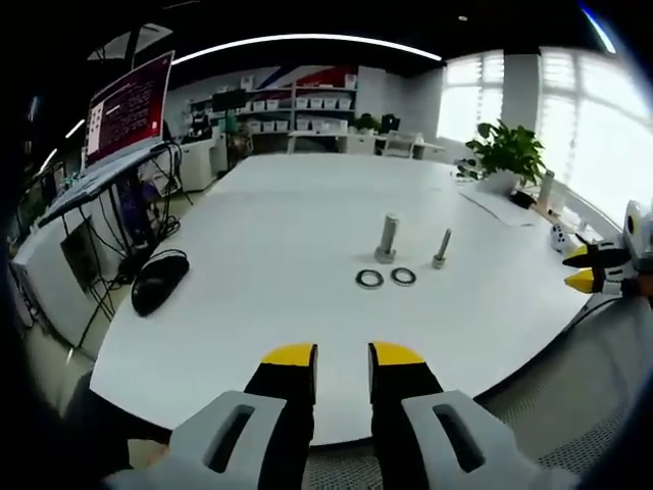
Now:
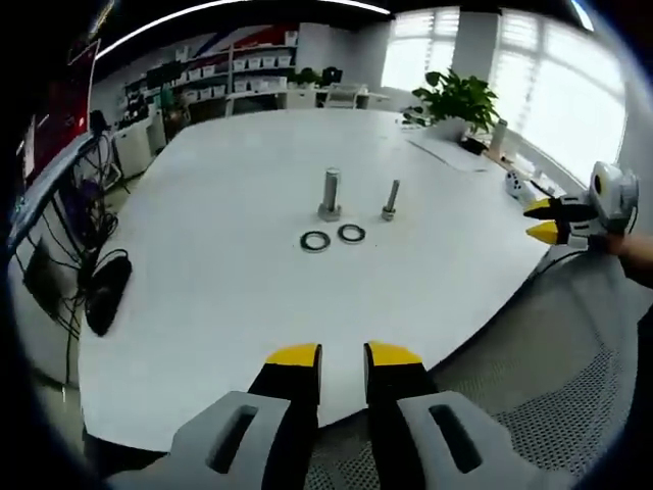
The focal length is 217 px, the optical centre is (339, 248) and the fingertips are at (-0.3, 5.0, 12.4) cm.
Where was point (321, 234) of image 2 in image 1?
[376, 274]
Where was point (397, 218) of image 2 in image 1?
[446, 267]
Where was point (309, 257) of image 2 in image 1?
[362, 293]
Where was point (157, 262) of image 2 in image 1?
[213, 269]
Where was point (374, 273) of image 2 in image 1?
[420, 314]
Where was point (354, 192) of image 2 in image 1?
[409, 238]
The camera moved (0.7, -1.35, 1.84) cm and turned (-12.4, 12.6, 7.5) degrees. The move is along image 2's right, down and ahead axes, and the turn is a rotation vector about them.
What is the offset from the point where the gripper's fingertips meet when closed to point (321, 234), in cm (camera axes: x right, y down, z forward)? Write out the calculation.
Same point in image 1: (376, 274)
Lens distortion: small
Without the rotation = (376, 274) rotated by (12.4, -12.6, -7.5) degrees = (328, 225)
Shift in y = 225 - 234 = -9 px, too small to triangulate
Depth ≈ 26.7 cm
Right of the camera = (x - centre x) · depth / focal length = (321 - 339) · 26.7 / 217 = -2.2 cm
Down from the camera = (y - centre y) · depth / focal length = (234 - 248) · 26.7 / 217 = -1.7 cm
From the fingertips = (right, down, depth) - fingertips = (-2.2, -1.7, 26.7) - (-0.3, 5.0, 12.4) = (-1.9, -6.7, 14.3) cm
Would closing now pinch that exact spot? no
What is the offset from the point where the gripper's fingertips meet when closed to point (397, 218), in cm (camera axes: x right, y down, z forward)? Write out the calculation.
Same point in image 1: (446, 267)
Lens distortion: small
Without the rotation = (446, 267) rotated by (12.4, -12.6, -7.5) degrees = (391, 210)
Shift in y = 210 - 218 = -8 px, too small to triangulate
Depth ≈ 30.8 cm
Right of the camera ≈ 8.5 cm
Down from the camera ≈ -4.3 cm
From the fingertips = (right, down, depth) - fingertips = (8.5, -4.3, 30.8) - (-0.3, 5.0, 12.4) = (8.8, -9.3, 18.4) cm
Would closing now pinch that exact spot? no
